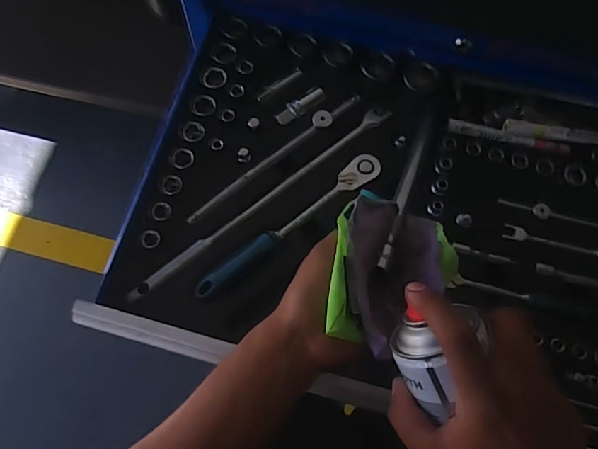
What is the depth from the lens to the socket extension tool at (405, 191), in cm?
43.8
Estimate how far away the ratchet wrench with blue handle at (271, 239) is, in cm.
48.4
